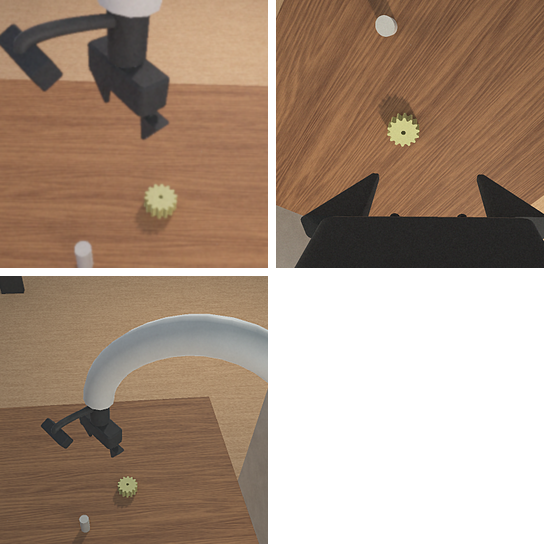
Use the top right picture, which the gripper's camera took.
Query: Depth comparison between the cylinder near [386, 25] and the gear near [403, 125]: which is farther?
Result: the gear
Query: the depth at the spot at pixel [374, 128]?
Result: 13.8 inches
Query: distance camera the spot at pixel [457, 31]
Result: 10.8 inches
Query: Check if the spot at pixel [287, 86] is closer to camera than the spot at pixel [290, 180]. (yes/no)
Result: yes
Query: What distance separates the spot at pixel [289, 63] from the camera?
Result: 12.0 inches
